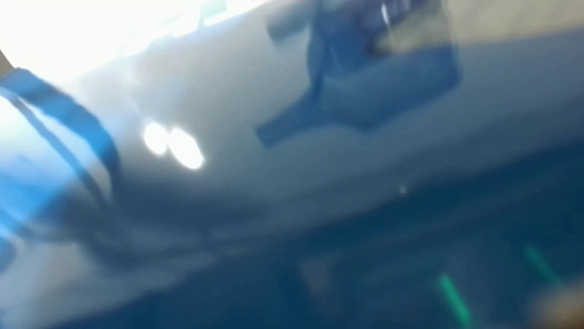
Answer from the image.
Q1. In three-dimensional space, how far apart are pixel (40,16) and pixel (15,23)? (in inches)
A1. 0.6 inches

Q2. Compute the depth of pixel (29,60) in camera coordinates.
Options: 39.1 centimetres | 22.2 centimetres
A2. 22.2 centimetres

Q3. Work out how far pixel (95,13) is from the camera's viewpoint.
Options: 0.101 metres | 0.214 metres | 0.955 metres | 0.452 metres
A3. 0.214 metres

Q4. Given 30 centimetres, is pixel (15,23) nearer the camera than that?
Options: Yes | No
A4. Yes

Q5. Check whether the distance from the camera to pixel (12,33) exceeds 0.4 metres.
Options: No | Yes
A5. No

